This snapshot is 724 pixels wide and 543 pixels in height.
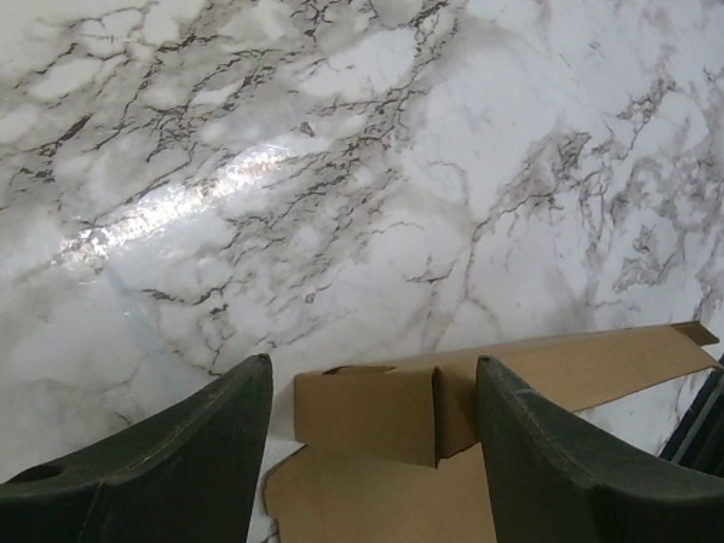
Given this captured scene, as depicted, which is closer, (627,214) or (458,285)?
(458,285)

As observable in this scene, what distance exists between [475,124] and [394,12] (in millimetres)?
68

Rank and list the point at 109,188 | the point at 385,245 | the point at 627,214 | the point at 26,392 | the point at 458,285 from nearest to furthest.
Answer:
the point at 26,392 → the point at 109,188 → the point at 385,245 → the point at 458,285 → the point at 627,214

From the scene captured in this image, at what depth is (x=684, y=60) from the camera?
17.66 inches

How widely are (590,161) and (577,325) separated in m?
0.107

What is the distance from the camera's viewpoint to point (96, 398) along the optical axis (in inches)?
6.98

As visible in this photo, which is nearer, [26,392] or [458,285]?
[26,392]

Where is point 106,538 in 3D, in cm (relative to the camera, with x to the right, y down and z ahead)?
(-3.0, 3.1, 6.5)

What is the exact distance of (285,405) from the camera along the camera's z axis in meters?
0.211

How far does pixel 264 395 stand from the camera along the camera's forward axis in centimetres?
14.0

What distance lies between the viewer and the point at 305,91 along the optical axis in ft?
0.778

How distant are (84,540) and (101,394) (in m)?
0.128

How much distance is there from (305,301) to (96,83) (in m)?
0.104

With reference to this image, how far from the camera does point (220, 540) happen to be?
0.345ft

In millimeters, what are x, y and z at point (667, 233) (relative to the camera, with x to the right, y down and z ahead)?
(223, -28, 394)

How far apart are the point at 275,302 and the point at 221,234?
32 mm

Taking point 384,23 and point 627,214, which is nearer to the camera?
point 384,23

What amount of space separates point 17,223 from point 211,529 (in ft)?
0.398

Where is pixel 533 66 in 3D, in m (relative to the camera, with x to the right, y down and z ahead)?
(0.102, -0.121, 0.329)

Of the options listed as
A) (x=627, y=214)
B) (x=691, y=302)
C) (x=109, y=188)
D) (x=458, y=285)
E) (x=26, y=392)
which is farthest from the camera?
(x=691, y=302)

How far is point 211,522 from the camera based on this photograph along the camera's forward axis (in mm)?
101

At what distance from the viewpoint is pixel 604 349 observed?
0.623ft

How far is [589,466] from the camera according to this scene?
2.89 inches
